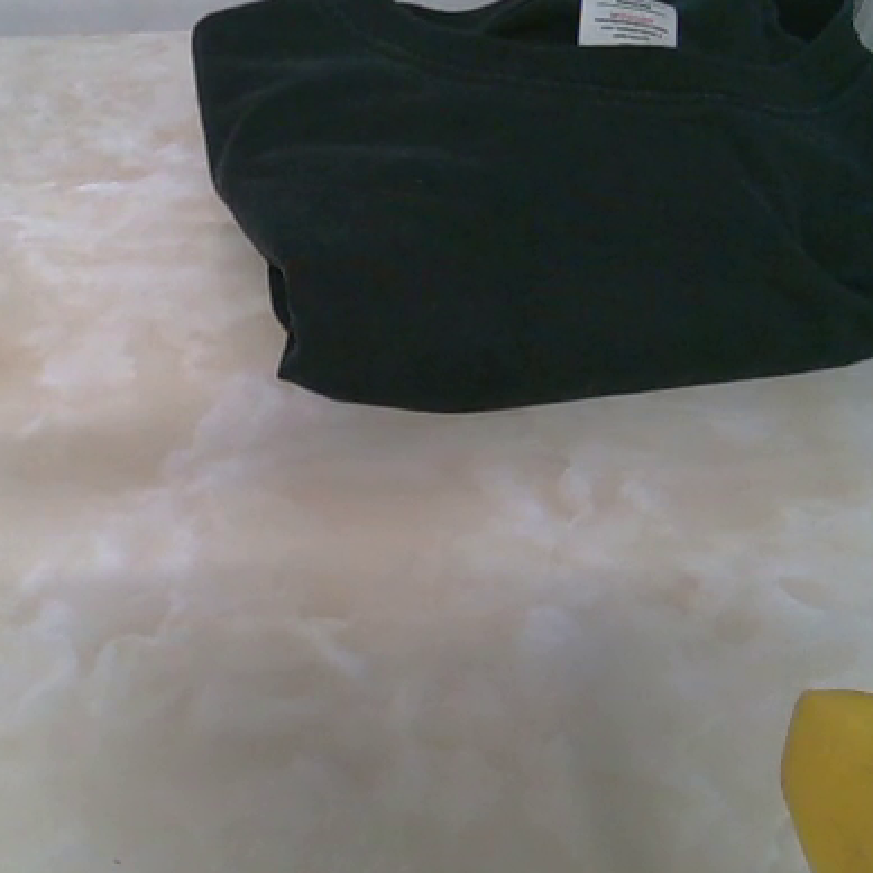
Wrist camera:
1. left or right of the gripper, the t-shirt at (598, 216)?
Right.
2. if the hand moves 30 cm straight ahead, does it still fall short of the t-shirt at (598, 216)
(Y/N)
N.
